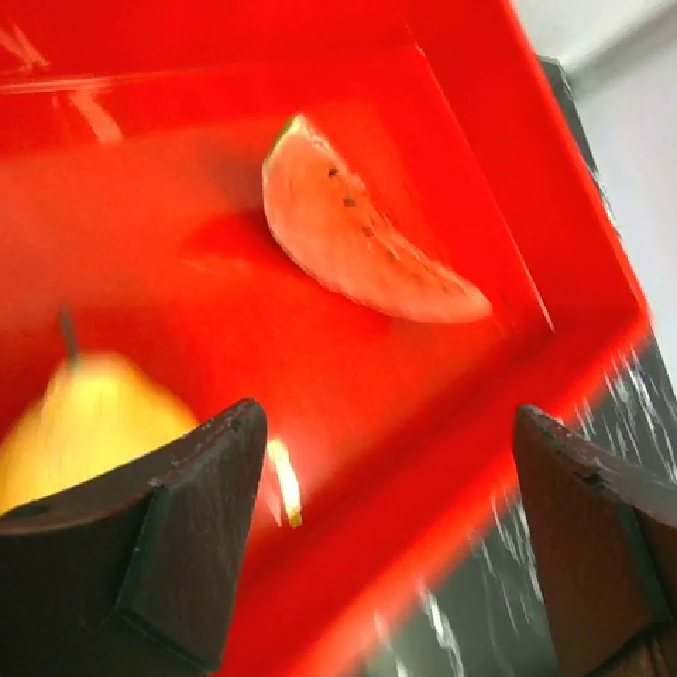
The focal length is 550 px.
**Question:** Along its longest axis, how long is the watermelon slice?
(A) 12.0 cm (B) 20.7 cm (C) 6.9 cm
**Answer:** A

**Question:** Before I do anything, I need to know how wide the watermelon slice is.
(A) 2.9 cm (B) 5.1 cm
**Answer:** B

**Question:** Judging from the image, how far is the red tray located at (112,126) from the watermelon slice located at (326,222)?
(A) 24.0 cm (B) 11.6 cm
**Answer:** B

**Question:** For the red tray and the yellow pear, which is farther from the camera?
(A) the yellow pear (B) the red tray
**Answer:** B

